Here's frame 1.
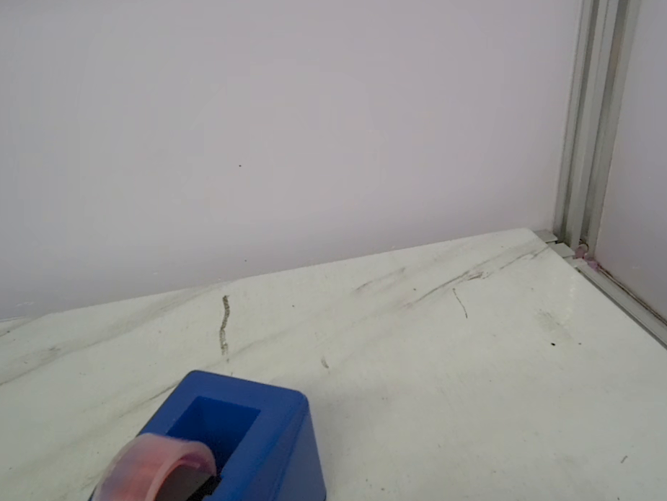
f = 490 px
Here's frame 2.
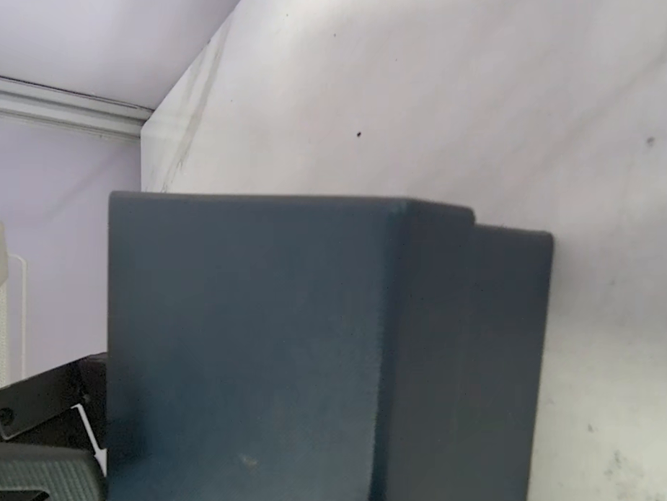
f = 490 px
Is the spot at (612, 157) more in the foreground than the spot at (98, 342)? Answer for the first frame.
No
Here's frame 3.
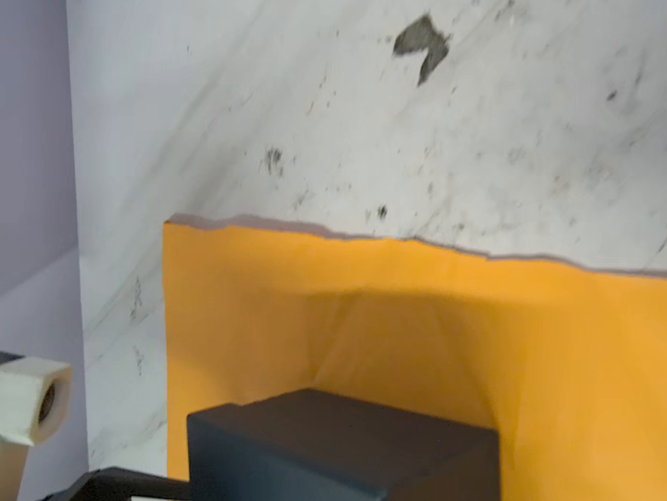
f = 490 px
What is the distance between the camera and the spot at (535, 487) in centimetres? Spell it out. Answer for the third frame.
Eighteen centimetres
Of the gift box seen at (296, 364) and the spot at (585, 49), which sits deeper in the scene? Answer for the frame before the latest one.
The spot at (585, 49)
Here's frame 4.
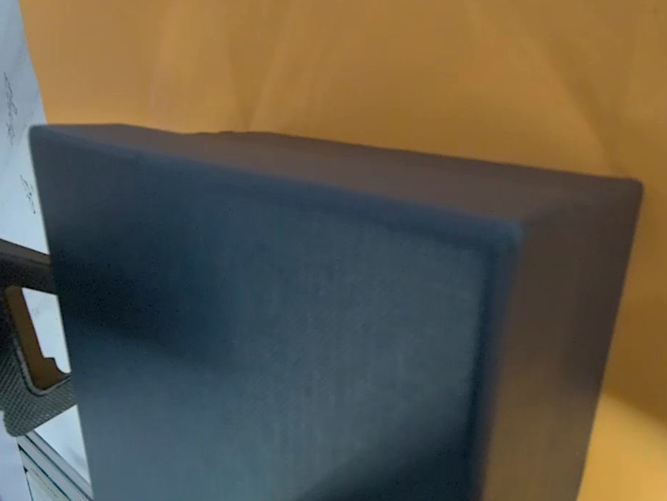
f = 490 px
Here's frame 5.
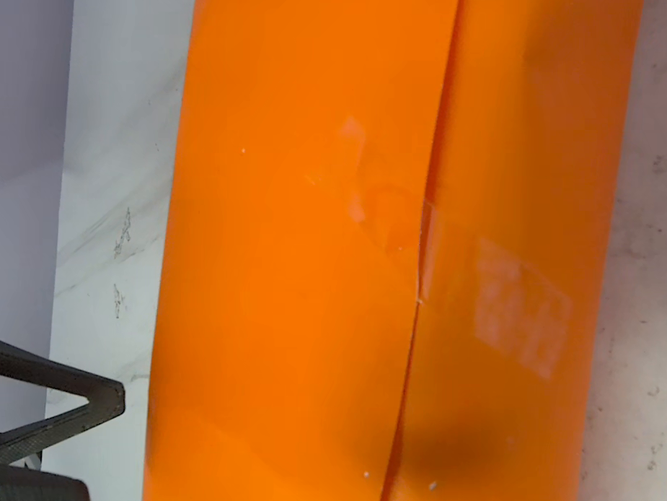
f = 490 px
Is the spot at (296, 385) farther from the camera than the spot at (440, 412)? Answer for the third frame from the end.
Yes
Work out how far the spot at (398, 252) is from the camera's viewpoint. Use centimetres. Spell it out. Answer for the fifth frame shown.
Twelve centimetres
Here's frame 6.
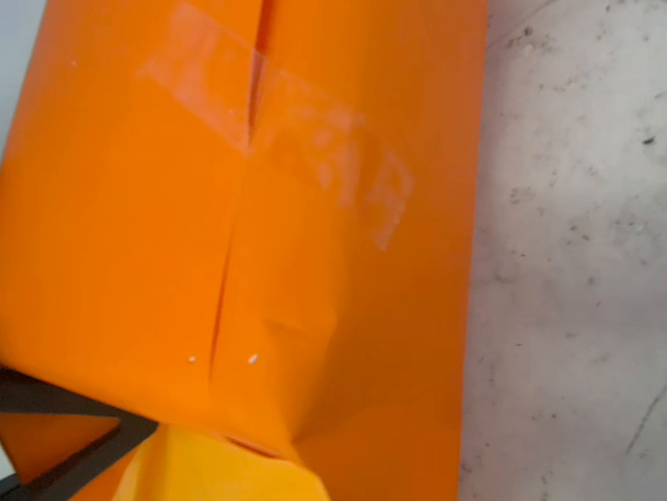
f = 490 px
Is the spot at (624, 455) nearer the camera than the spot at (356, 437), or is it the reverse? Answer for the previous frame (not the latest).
The spot at (356, 437)
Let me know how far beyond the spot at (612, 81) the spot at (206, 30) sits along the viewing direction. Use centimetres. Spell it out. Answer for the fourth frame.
Nine centimetres
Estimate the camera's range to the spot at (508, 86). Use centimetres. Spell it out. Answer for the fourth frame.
Twelve centimetres
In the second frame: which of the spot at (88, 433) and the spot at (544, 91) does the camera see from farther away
The spot at (88, 433)
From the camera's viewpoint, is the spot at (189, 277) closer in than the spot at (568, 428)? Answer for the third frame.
No
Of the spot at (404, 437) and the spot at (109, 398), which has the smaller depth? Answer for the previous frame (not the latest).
The spot at (404, 437)
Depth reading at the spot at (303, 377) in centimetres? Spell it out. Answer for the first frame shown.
Thirty centimetres
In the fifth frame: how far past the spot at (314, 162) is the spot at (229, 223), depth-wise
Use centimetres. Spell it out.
Two centimetres
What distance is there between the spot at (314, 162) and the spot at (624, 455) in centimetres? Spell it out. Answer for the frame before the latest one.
Thirteen centimetres
